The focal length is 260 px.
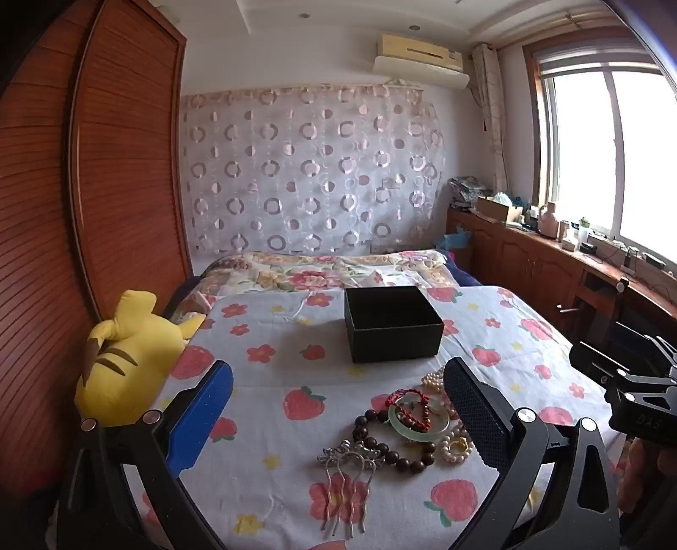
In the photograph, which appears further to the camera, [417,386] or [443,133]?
[443,133]

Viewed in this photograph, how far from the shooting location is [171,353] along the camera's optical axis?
1.864 feet

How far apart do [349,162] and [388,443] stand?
2.138 metres

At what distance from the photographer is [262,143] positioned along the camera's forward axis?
1.832 m

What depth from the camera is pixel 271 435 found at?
0.240 metres

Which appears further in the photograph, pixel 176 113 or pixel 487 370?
pixel 176 113

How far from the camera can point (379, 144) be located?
195.0 cm

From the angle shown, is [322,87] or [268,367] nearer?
[268,367]

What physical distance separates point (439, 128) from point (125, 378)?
2629 millimetres

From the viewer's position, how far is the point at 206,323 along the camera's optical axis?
437 millimetres

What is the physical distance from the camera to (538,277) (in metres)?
1.250

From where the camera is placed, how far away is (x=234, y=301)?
518 mm

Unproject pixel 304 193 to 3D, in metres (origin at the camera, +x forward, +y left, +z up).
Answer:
(2.062, 0.284, 0.789)

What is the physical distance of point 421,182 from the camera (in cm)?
210.6

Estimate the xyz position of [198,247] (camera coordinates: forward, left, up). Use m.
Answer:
(2.101, 1.262, 0.367)

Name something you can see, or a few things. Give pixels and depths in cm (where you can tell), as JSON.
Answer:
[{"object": "red cord", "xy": [408, 400]}, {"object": "pale green bangle", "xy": [419, 418]}, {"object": "wooden wardrobe", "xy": [105, 169]}, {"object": "open black box", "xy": [392, 324]}, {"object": "silver hair comb", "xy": [349, 478], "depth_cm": 19.6}, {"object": "strawberry-print bedsheet", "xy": [295, 364], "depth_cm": 35.0}]

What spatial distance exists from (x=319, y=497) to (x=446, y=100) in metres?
2.732

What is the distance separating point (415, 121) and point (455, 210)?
89.0 cm
